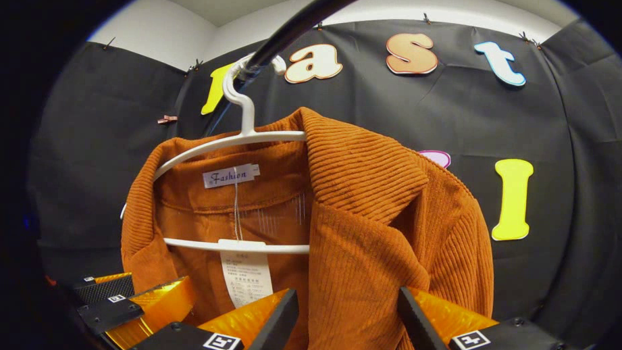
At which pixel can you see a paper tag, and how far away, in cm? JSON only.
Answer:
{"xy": [246, 275], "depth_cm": 16.2}

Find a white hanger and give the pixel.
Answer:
(248, 137)

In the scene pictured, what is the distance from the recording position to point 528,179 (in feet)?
1.35

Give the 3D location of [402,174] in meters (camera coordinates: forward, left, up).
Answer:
(0.126, -0.057, 0.001)

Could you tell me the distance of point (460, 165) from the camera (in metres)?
0.51

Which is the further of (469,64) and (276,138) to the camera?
(469,64)

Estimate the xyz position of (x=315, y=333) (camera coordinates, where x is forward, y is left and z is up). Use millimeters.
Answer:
(110, 3, -121)

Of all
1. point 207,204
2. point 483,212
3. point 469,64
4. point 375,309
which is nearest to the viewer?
point 375,309

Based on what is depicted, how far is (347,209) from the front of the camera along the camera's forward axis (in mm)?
119

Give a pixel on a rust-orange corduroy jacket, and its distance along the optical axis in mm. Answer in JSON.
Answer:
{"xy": [377, 228], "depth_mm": 113}

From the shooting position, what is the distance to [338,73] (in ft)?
2.29

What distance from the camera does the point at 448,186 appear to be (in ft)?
0.41

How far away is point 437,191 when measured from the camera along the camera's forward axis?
0.12 meters

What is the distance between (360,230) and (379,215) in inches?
0.58

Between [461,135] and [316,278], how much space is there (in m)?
0.64

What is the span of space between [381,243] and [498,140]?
0.67m

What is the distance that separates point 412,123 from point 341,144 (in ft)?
1.82

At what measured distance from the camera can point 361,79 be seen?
664 millimetres

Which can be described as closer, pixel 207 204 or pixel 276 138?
pixel 276 138

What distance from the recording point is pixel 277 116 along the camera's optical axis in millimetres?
750
